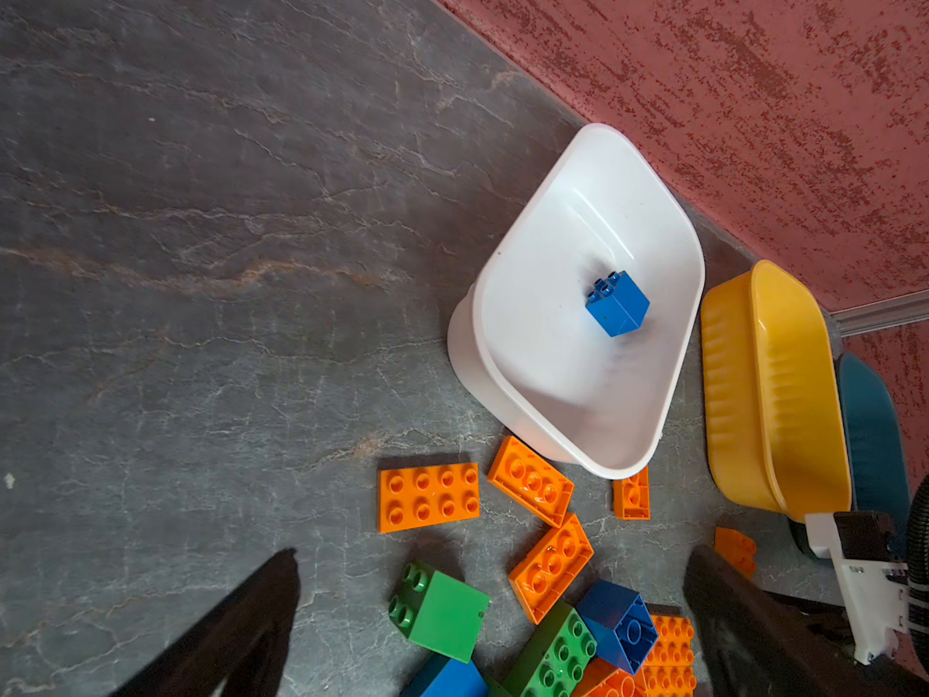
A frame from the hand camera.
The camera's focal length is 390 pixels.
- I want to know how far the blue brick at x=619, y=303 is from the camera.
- 12.9 in
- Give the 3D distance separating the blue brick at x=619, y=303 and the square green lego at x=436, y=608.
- 9.6 in
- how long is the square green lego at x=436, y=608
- 1.9 in
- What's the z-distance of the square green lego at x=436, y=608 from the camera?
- 8.1 in
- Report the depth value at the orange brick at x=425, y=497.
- 9.3 in
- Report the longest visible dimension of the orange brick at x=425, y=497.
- 2.5 in
